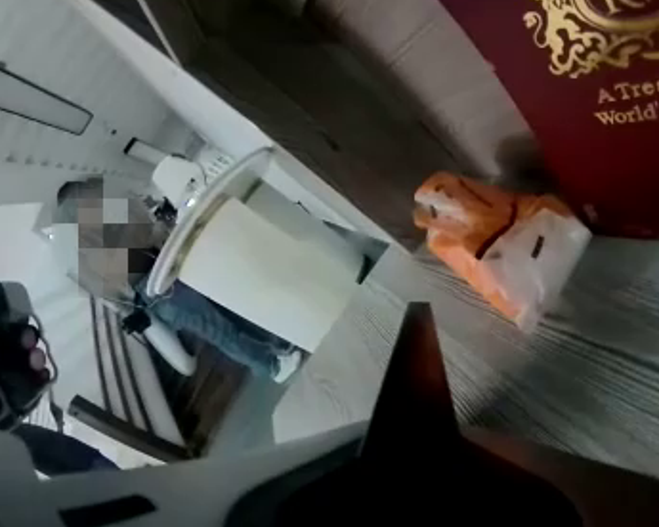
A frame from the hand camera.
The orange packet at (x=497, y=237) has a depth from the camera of 15.9 centimetres.
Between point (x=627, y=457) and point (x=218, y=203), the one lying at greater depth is point (x=218, y=203).
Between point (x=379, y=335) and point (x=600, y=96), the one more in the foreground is point (x=600, y=96).
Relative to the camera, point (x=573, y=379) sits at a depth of 11.3 centimetres.
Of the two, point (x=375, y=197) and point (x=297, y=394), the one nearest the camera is point (x=375, y=197).
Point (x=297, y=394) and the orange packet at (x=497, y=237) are 35.8 centimetres apart.
